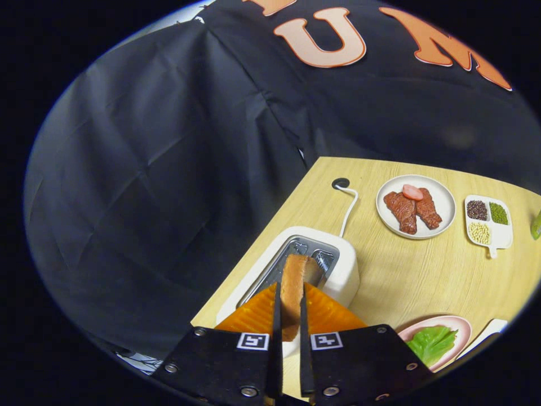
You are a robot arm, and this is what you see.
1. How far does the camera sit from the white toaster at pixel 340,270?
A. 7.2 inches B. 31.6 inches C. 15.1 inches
A
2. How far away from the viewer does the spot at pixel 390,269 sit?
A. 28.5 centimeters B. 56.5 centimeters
A
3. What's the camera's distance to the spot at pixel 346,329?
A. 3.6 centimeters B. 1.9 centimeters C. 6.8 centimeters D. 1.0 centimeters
C
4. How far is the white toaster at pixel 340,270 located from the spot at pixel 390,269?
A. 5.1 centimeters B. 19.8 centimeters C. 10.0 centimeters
B
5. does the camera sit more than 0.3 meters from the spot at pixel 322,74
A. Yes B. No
A
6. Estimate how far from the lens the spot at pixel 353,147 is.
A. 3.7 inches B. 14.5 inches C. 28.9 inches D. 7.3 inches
C
